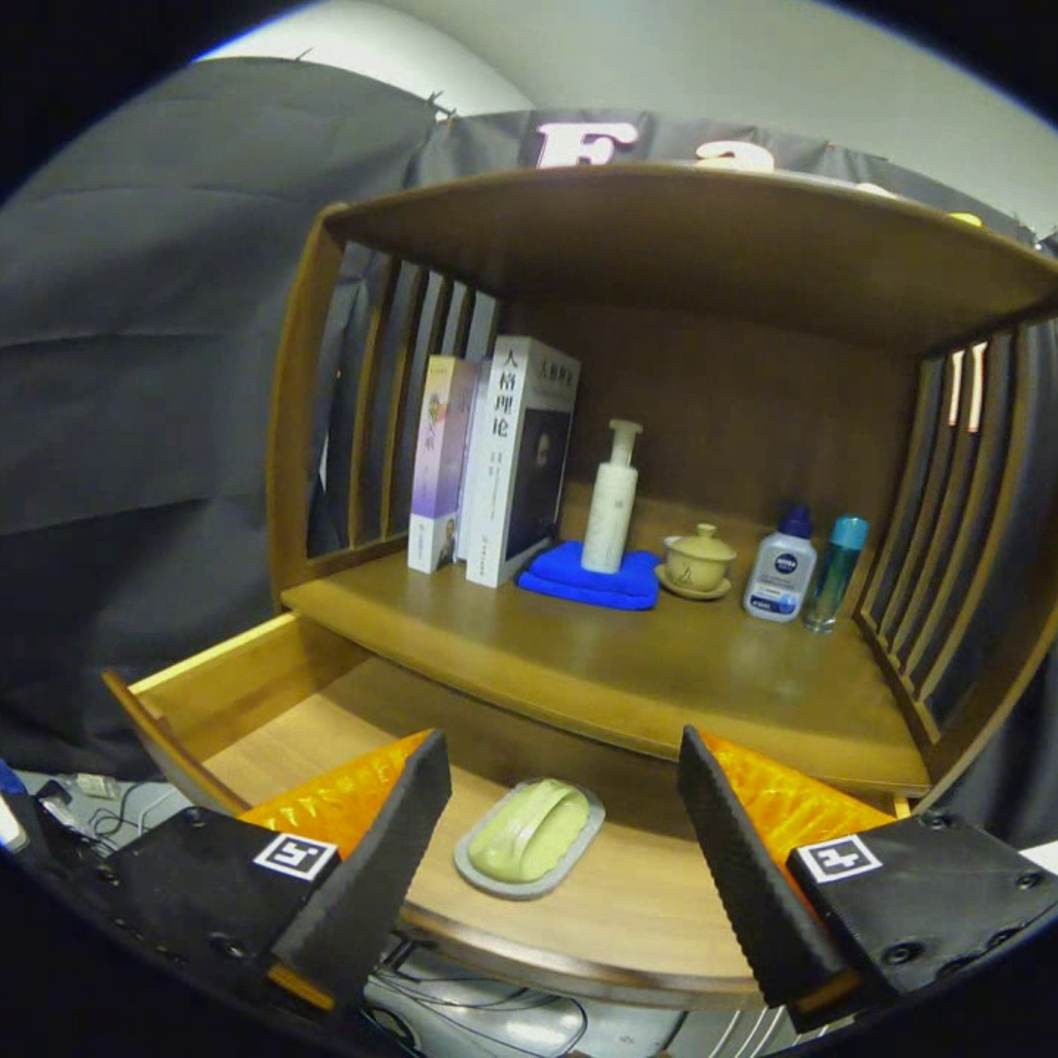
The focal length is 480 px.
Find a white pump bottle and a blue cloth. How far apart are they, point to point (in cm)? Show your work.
White pump bottle: at (614, 490), depth ~ 48.5 cm
Blue cloth: at (620, 589), depth ~ 45.1 cm
Gap across the image ~ 11.3 cm
Depth gap = 48.5 - 45.1 = 3.4 cm
Distance = sqrt(gap across the image**2 + depth gap**2) = sqrt(11.3**2 + 3.4**2) = 11.8 cm
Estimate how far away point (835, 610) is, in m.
0.452
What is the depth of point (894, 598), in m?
0.410
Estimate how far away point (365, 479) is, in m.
0.431
